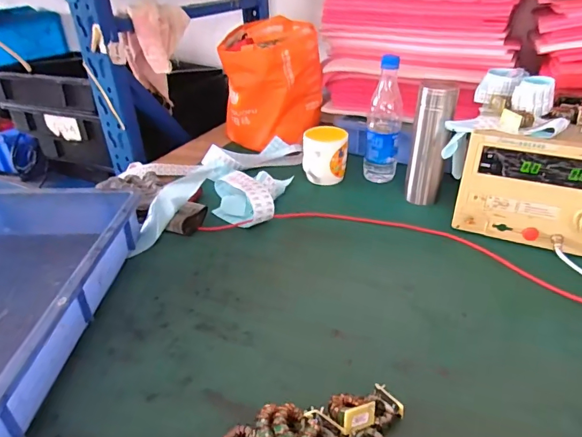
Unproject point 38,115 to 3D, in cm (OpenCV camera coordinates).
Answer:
(-61.3, -25.1, 104.9)

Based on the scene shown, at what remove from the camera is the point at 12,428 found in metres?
0.37

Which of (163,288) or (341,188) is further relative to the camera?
(341,188)

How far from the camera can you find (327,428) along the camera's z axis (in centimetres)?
36.2

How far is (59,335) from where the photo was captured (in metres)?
0.44

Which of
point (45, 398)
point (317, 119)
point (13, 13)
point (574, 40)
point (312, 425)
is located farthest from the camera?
point (13, 13)

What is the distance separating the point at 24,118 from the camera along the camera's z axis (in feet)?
3.48

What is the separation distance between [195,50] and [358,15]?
0.62 metres

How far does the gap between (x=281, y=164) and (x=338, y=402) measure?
1.946 feet

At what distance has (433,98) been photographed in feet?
2.14

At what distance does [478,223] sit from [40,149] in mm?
1095

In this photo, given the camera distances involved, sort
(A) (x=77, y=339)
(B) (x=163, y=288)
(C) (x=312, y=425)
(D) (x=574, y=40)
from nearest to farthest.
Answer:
(C) (x=312, y=425)
(A) (x=77, y=339)
(B) (x=163, y=288)
(D) (x=574, y=40)

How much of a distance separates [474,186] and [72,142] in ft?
3.12

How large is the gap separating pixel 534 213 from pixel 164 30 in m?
0.77

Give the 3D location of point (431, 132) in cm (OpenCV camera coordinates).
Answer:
(22.9, -13.9, 67.9)

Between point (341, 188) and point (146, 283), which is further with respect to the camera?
point (341, 188)

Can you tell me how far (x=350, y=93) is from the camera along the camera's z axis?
0.95 meters

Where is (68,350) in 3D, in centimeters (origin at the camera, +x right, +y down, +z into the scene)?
(-24.4, 14.5, 46.9)

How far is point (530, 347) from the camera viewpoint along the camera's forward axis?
18.37 inches

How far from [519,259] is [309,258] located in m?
0.30

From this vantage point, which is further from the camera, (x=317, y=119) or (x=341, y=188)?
(x=317, y=119)

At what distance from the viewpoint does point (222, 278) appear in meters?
0.59

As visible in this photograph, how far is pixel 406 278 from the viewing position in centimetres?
57.6
